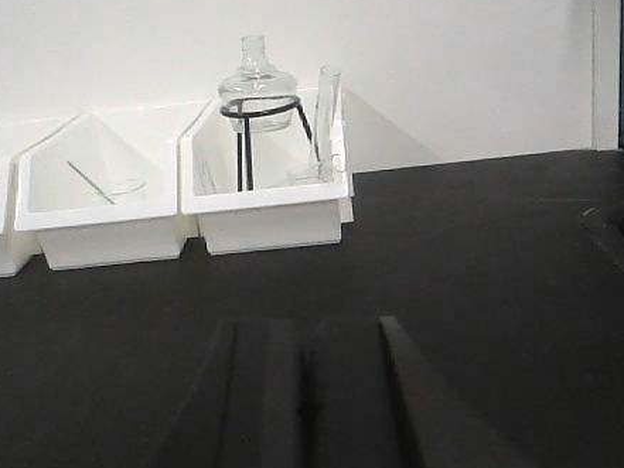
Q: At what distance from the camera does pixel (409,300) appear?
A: Roughly 541 mm
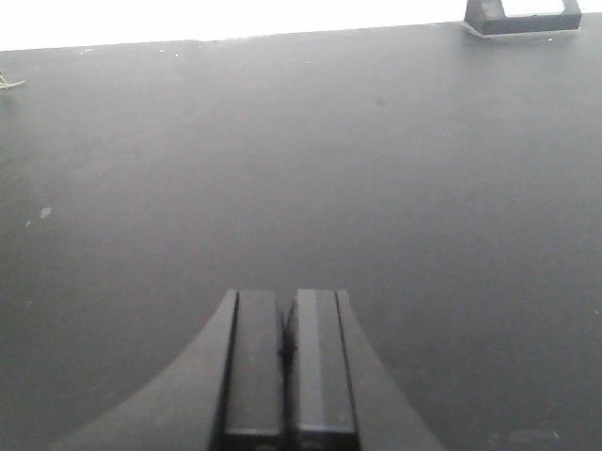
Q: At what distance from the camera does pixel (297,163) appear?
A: Roughly 443 mm
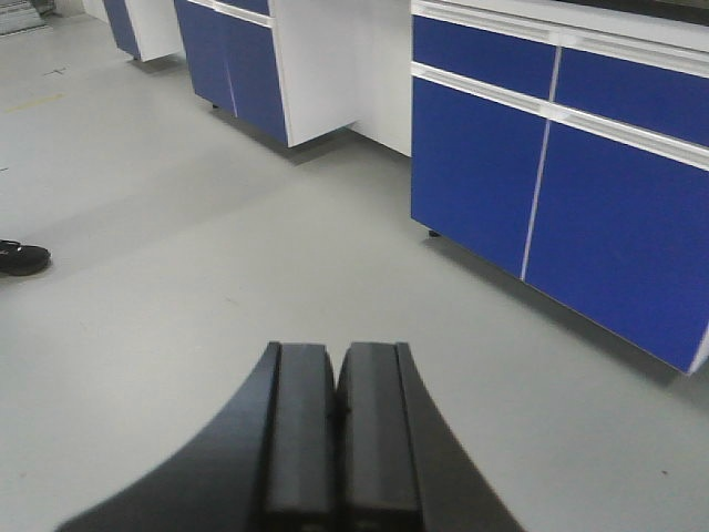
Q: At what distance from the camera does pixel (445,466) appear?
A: Roughly 82 mm
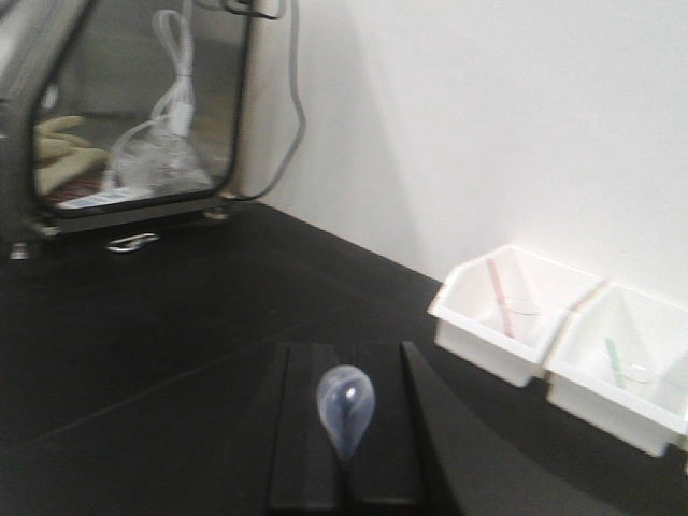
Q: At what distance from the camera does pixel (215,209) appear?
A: Roughly 1062 mm
